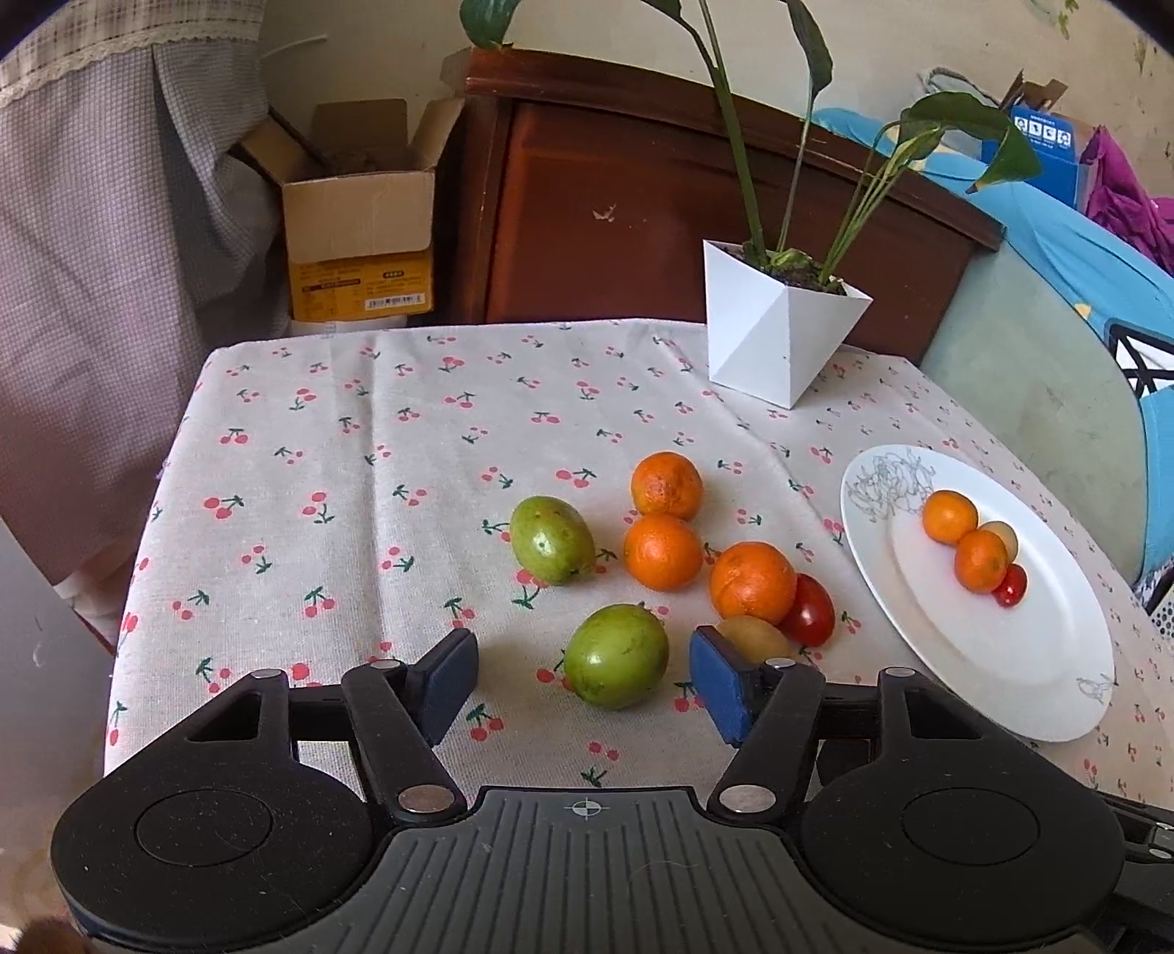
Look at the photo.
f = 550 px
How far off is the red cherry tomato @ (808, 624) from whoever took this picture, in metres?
Estimated at 0.186 m.

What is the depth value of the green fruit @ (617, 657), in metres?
The camera is 0.147 m from the green fruit @ (617, 657).

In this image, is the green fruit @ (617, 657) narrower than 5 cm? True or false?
true

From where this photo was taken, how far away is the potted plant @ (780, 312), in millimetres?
Somewhere near 277 mm.

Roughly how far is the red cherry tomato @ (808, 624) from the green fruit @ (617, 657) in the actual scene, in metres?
Roughly 0.082 m.

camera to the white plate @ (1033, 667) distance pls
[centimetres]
19.4 cm.

